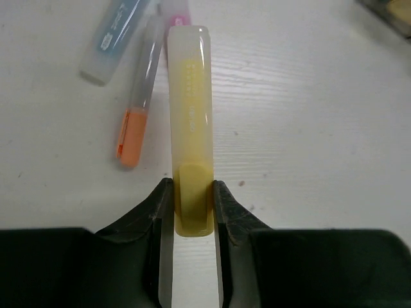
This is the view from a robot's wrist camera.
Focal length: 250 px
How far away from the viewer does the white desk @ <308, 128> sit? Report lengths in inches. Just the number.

9.8

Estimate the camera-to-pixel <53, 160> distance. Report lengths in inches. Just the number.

7.7

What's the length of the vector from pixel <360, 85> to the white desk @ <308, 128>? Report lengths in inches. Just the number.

3.1

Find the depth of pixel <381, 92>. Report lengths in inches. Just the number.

10.6

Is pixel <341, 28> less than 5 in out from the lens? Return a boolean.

false

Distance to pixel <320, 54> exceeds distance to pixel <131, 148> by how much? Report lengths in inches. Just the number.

2.2

